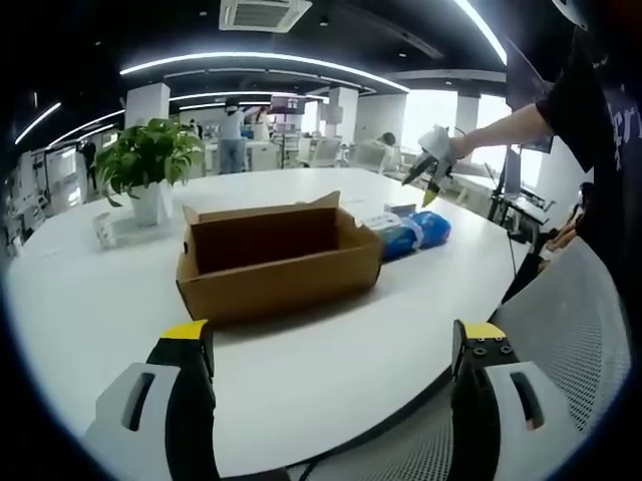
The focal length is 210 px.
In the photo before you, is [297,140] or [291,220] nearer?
[291,220]

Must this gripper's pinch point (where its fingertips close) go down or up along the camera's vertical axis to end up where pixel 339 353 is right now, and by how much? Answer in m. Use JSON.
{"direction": "down", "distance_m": 0.099}

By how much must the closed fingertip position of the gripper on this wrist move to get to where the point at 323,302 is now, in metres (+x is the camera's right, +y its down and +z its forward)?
(-0.008, 0.054, 0.183)

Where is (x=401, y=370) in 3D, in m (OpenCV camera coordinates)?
(0.087, 0.168, 0.209)

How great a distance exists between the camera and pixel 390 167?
3.201m

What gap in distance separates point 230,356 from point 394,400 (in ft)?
0.651

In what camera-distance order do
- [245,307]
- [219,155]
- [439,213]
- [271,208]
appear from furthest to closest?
[219,155] → [439,213] → [271,208] → [245,307]

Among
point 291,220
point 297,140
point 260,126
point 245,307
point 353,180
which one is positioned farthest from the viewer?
point 260,126

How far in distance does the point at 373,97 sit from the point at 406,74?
75.73 inches

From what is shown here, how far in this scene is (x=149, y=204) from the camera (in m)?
0.431

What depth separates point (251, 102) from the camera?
5.311 m

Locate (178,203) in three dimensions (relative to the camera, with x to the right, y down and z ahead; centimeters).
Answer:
(-55.1, -10.3, 62.1)

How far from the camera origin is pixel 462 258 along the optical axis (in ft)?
1.494

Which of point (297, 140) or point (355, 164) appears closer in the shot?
point (355, 164)

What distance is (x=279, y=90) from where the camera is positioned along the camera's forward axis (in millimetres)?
5546

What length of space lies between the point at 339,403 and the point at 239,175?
1.074m

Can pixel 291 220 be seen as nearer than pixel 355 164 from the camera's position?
Yes

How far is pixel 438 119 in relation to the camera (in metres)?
4.279

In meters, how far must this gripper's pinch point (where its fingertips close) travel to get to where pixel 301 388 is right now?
0.136

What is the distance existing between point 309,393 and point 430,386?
14.5 centimetres

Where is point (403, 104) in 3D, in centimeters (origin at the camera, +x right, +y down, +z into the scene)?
(204.9, -357.4, 492.4)

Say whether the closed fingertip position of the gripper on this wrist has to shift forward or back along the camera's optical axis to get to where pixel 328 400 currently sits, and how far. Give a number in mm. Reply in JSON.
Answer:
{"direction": "forward", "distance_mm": 49}

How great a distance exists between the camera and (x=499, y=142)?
350mm

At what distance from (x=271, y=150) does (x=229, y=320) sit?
3.237 m

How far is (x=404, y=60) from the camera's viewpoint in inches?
134.18

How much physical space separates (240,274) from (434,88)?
606.0 centimetres

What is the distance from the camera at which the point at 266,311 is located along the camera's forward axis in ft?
0.866
